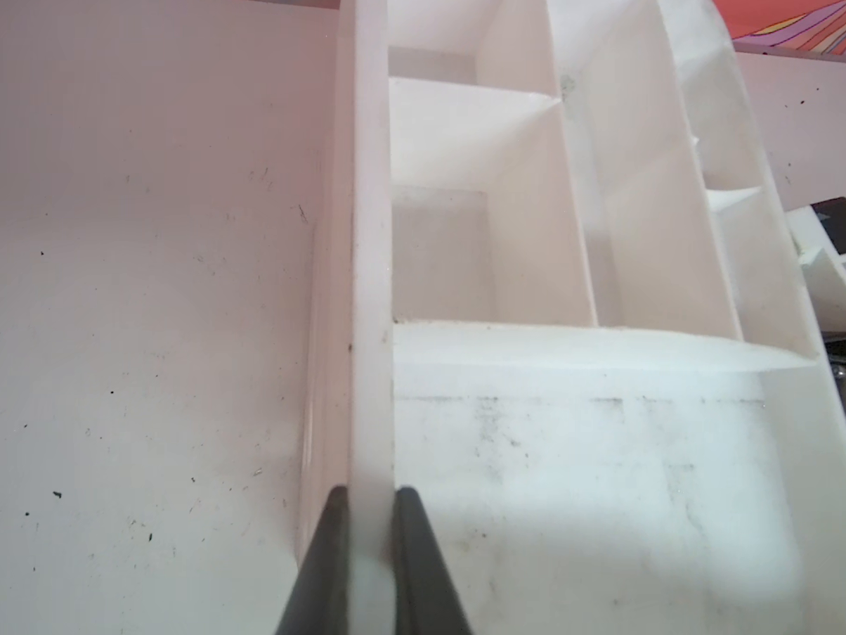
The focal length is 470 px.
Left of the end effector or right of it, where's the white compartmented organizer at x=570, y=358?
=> right
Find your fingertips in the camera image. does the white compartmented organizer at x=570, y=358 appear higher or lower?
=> higher
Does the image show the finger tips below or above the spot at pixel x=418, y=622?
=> above
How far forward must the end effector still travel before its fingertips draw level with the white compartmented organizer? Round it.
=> roughly 6 centimetres
